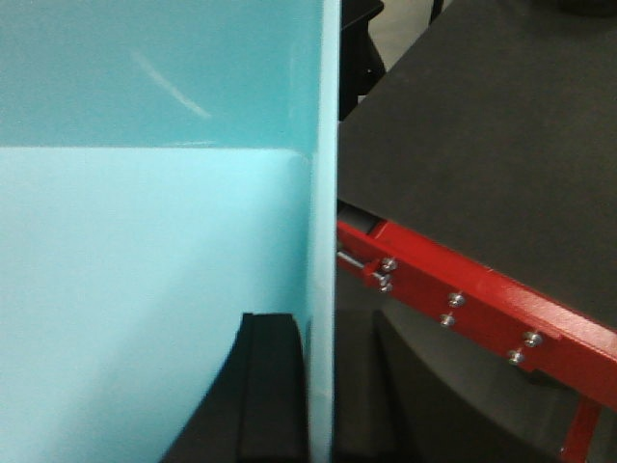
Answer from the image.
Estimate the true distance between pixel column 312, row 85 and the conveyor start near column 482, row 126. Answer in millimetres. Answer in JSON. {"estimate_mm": 521}
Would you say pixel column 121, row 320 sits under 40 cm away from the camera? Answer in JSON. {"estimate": true}
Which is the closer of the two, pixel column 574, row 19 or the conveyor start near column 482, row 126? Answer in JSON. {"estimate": "conveyor start near column 482, row 126"}
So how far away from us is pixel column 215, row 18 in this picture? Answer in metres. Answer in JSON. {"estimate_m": 0.206}
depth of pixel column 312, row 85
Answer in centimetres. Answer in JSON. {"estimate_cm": 18.9}
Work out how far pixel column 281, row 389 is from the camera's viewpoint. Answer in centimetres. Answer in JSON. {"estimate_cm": 8.4}
